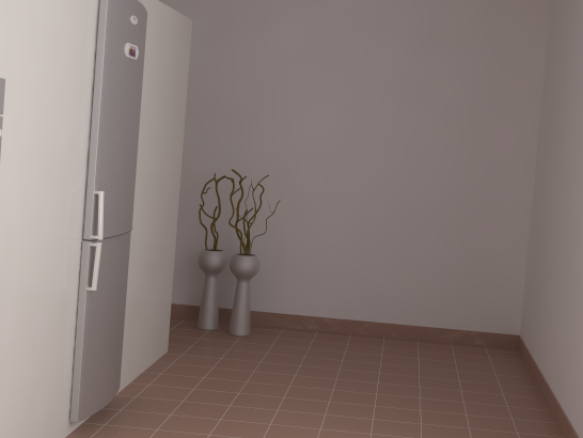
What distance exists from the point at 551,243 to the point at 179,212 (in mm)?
2689

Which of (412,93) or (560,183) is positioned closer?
(560,183)

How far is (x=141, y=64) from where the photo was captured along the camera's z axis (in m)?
4.55

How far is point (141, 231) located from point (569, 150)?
7.77 ft

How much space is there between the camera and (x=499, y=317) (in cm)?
662

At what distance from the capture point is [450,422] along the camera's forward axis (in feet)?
15.5

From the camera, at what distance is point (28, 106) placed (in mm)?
3435

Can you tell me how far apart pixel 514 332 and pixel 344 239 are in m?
1.37

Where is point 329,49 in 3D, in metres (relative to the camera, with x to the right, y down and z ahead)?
(0.27, -1.19, 6.63)

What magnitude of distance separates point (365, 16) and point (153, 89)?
2145 mm

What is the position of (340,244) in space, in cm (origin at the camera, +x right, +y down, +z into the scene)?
(35, 18, 672)

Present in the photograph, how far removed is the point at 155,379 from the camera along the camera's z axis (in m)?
5.19

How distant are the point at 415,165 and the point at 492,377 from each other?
1.65m

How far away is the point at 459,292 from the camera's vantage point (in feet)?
21.8

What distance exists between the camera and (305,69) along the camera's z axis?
6659 mm

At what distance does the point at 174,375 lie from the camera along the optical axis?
530 cm

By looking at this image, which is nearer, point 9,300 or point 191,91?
point 9,300

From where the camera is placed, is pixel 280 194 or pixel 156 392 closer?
pixel 156 392

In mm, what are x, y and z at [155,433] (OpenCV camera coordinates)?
(-598, 947, 4294)

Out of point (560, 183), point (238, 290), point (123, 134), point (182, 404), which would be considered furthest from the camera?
point (238, 290)

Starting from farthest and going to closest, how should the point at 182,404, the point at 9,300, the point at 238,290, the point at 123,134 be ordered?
the point at 238,290, the point at 182,404, the point at 123,134, the point at 9,300

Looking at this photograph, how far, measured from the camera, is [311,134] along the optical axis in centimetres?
669

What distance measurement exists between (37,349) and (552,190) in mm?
3251
